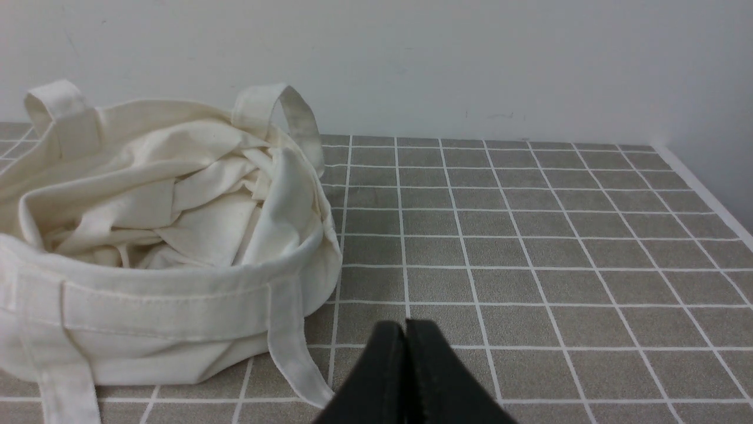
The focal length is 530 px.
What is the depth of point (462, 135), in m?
0.622
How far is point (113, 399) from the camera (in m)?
0.285
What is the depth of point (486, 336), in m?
0.352
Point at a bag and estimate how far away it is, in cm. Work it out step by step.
Position in the image: (159, 235)
Edge pixels: (170, 100), (170, 384)
Span in the image = 384 − 100 = 284 px
True span ≈ 18.1 cm
Depth = focal length × true span / span in the image = 530 × 18.1 / 284 = 33.8 cm
